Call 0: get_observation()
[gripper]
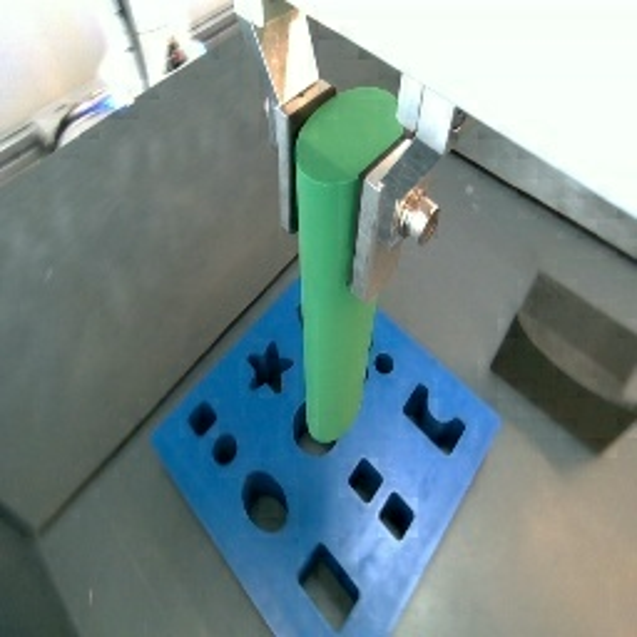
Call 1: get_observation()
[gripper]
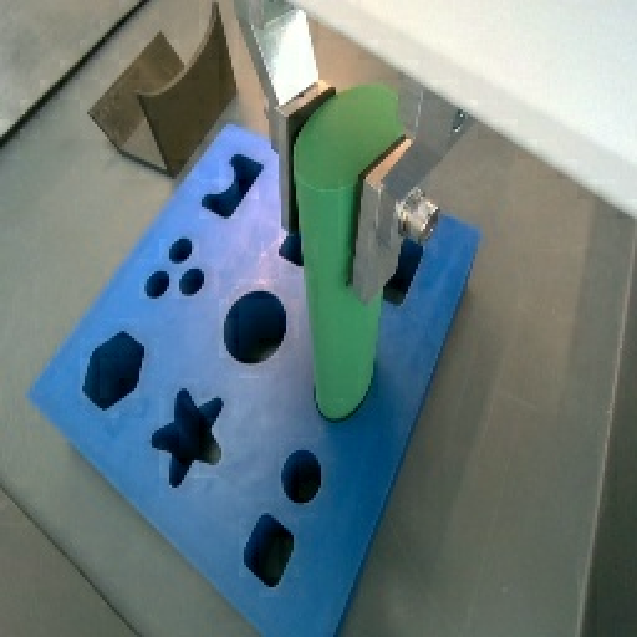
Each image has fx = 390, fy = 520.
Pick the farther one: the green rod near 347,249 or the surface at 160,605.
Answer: the surface at 160,605
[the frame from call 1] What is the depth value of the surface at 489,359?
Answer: approx. 28.3 centimeters
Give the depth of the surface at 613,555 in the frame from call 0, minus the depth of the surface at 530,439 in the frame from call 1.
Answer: 8.8 centimeters
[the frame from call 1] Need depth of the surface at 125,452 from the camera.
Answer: approx. 23.6 centimeters
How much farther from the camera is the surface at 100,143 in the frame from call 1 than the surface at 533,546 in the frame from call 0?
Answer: 9.6 centimeters
